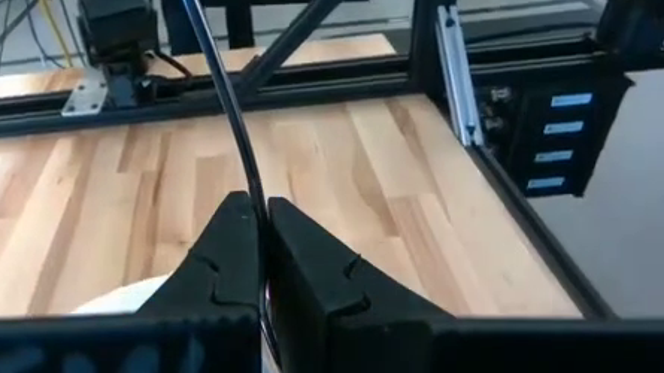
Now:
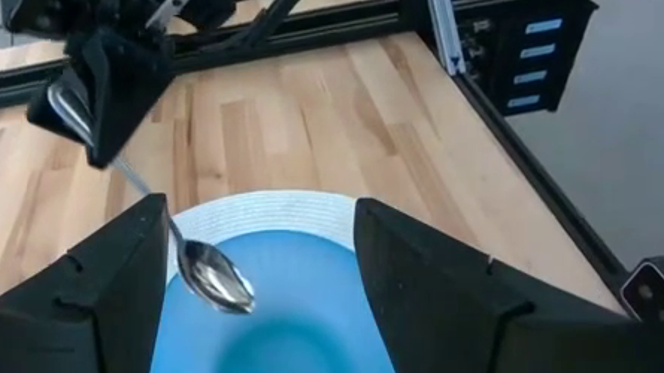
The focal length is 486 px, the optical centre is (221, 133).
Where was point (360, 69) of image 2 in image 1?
[361, 131]
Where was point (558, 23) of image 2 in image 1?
[588, 98]
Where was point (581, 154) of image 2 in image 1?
[600, 244]
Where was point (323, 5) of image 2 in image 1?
[324, 58]
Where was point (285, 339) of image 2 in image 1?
out of view
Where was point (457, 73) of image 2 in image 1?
[472, 145]
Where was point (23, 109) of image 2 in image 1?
out of view
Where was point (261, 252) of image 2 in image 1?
hidden
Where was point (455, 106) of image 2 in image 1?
[470, 183]
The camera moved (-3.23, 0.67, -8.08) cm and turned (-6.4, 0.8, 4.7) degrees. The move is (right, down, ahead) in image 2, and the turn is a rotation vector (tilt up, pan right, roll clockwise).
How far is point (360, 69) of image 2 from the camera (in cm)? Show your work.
In image 1: (361, 131)
Lens distortion: small
With the camera's turn undone = (361, 131) rotated by (6.4, -0.8, -4.7) degrees = (352, 65)
Parallax in x = 352 - 360 = -8 px, too small to triangulate
Estimated depth ≈ 62.0 cm
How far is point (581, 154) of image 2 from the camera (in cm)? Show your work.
In image 1: (600, 244)
Lens distortion: small
With the camera's turn undone = (600, 244) rotated by (6.4, -0.8, -4.7) degrees = (589, 157)
Parallax in x = 589 - 581 = 8 px, too small to triangulate
Estimated depth ≈ 150.5 cm
